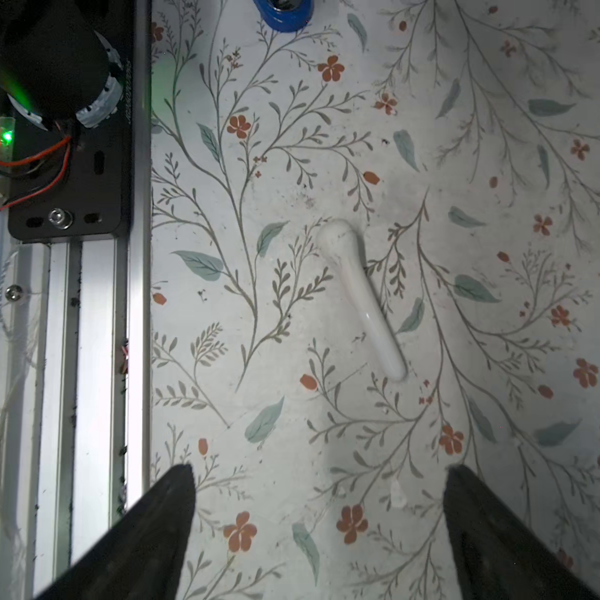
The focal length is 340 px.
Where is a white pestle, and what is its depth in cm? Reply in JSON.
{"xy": [336, 236], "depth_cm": 22.1}
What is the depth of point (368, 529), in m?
0.194
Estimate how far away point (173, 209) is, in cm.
22.1
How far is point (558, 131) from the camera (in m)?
0.240
